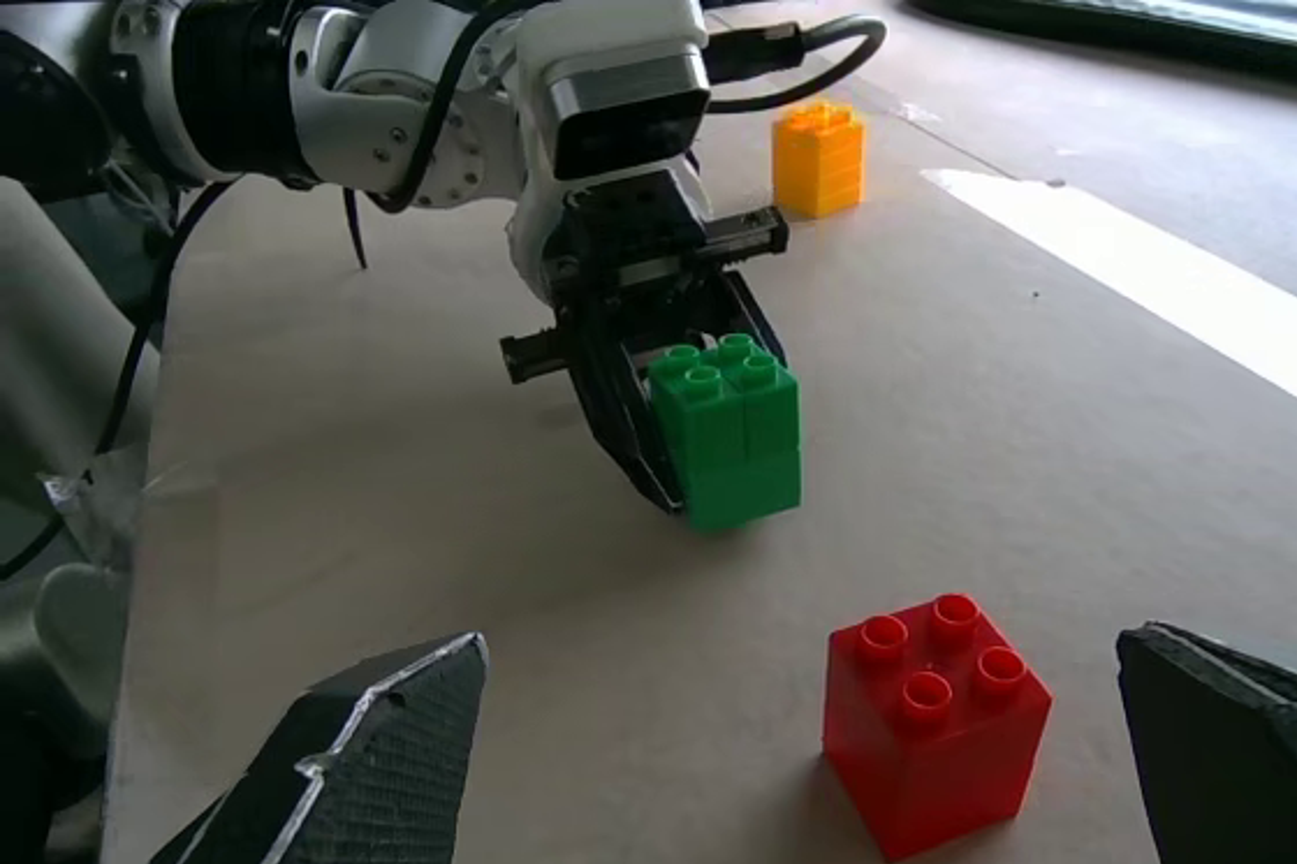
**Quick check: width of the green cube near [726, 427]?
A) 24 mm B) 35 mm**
B

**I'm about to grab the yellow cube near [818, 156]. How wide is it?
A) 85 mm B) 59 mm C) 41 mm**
C

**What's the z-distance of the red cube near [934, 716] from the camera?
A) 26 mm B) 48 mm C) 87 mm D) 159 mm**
D

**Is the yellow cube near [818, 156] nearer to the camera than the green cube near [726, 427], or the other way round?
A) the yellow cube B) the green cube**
B

